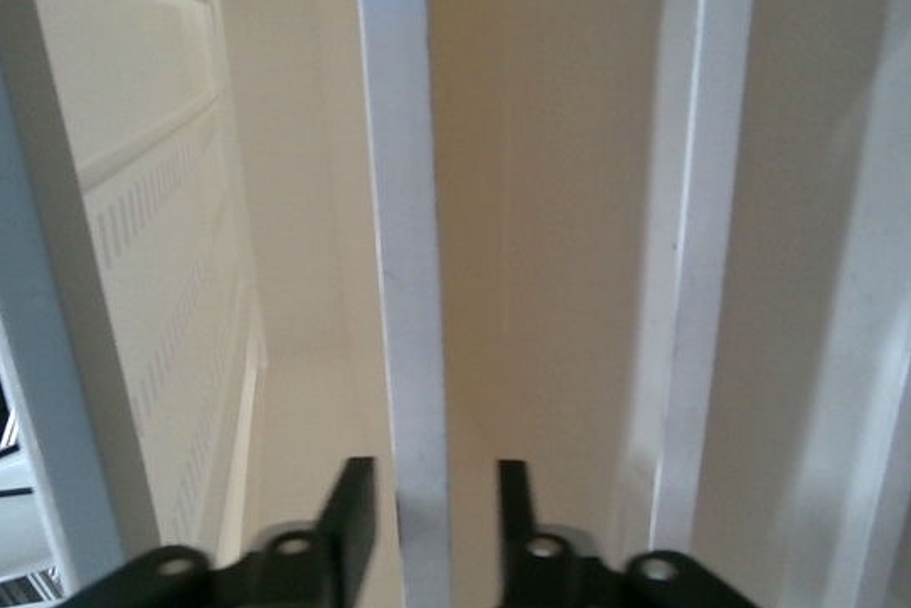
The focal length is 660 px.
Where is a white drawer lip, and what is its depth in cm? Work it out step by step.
Pixel: (408, 283)
Opposite edges: (377, 267), (437, 263)
Size in the image = √((437 - 377)² + (267 - 263)²) = 60 px
Physical size ≈ 1.0 cm
Depth = focal length × physical size / size in the image = 660 × 1.0 / 60 = 11.0 cm
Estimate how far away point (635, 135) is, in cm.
17.1
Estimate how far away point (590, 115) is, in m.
0.207
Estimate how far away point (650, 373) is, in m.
0.164
